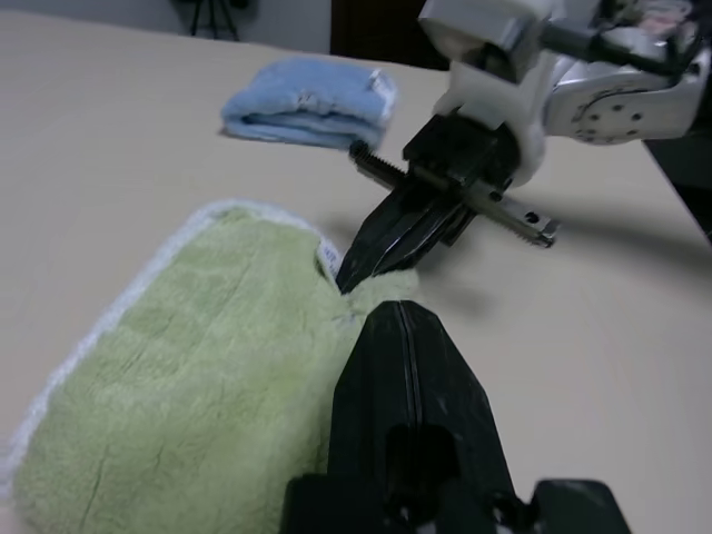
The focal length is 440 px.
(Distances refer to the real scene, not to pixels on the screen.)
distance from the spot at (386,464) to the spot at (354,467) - 0.6 cm.
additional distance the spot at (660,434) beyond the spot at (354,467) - 13.6 cm.
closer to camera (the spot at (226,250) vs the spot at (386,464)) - The spot at (386,464).
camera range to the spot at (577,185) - 42.0 cm.
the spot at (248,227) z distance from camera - 23.5 cm.
